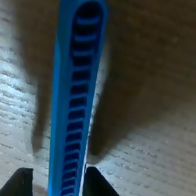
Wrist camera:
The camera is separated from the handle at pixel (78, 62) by 7 centimetres.
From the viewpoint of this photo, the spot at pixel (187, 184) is 11 centimetres away.
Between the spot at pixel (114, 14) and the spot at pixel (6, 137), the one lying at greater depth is the spot at pixel (6, 137).
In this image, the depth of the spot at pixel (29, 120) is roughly 9 centimetres.
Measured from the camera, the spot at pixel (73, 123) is 8 centimetres away.
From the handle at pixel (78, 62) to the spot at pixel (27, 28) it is 2 centimetres.
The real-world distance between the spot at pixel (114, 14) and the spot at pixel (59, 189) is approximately 6 centimetres.
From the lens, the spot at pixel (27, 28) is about 7 centimetres away.
